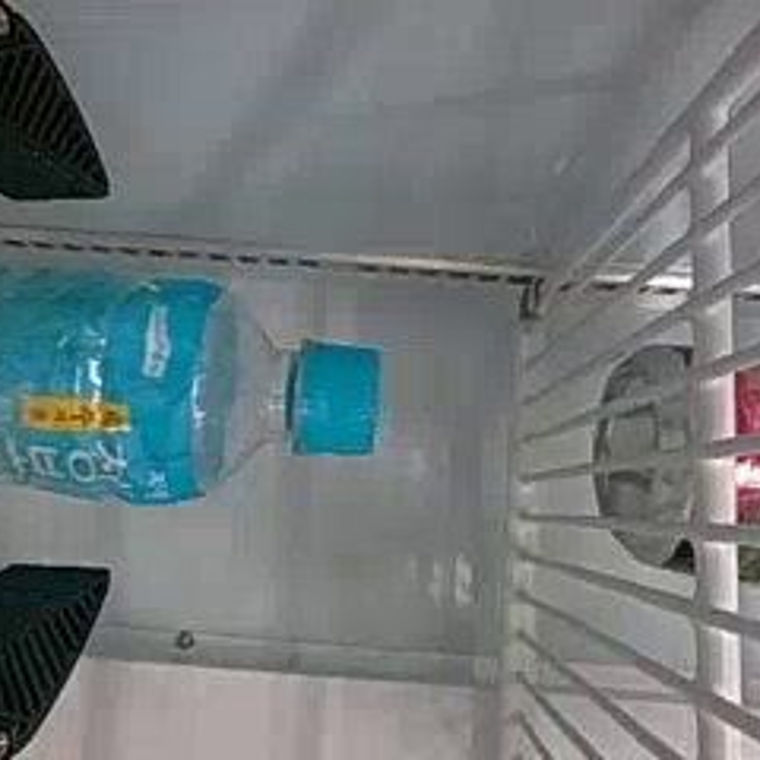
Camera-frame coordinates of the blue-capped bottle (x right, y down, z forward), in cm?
(-6.0, 0.3, 16.0)
